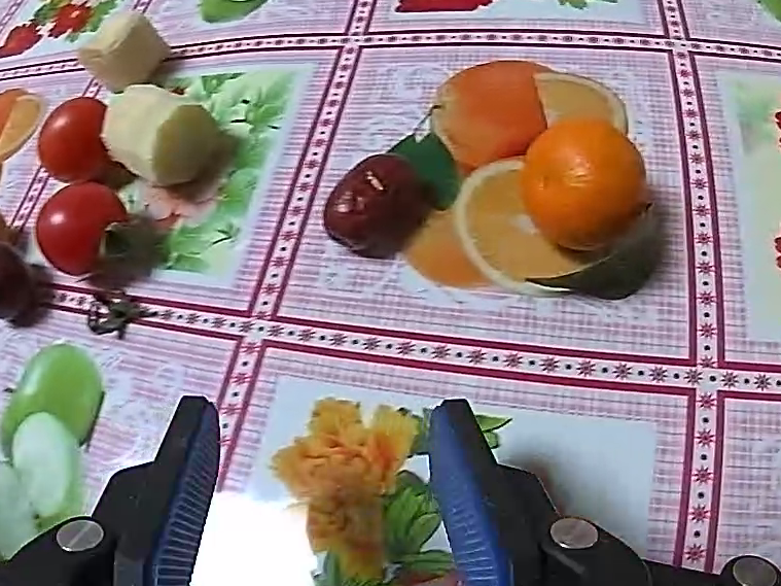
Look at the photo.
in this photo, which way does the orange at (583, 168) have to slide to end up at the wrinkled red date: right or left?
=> Left
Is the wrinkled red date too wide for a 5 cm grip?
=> No
